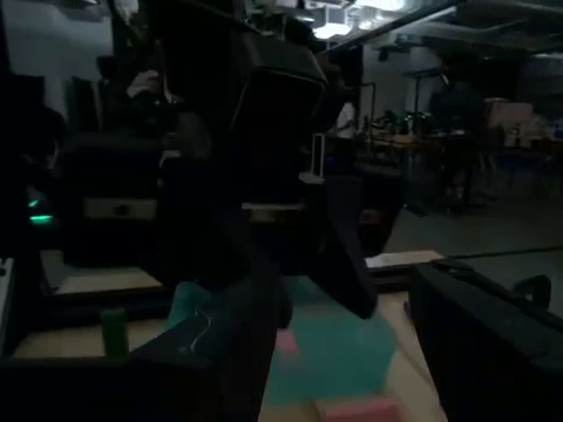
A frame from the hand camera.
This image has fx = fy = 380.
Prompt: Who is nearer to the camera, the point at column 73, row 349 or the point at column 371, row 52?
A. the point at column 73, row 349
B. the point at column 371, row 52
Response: A

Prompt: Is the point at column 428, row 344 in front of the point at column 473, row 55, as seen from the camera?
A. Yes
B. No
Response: A

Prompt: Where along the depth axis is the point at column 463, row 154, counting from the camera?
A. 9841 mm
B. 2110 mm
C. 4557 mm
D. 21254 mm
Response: C

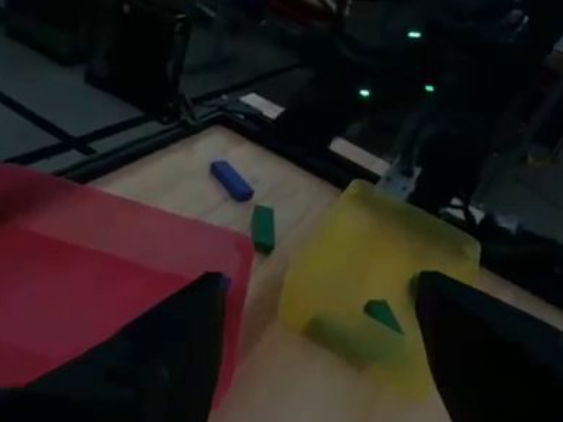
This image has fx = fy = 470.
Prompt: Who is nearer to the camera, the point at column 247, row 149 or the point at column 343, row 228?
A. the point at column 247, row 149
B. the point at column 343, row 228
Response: B

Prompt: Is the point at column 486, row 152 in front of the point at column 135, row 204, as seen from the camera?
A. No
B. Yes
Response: A

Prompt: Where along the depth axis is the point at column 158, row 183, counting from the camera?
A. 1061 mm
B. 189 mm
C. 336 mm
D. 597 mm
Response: D

